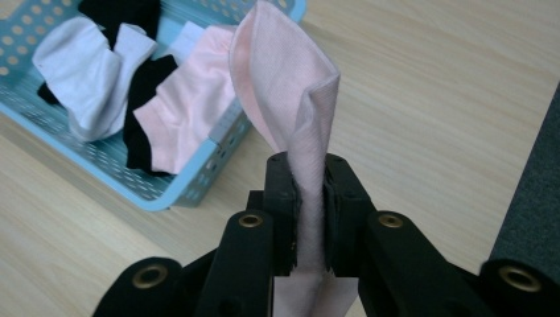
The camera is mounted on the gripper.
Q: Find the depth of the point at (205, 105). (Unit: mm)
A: 279 mm
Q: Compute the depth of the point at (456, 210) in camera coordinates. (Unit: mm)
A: 259 mm
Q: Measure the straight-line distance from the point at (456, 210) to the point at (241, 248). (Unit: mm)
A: 262 mm
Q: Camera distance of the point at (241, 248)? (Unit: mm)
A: 62 mm
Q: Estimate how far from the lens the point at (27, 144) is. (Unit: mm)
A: 311 mm
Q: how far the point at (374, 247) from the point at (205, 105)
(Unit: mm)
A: 244 mm
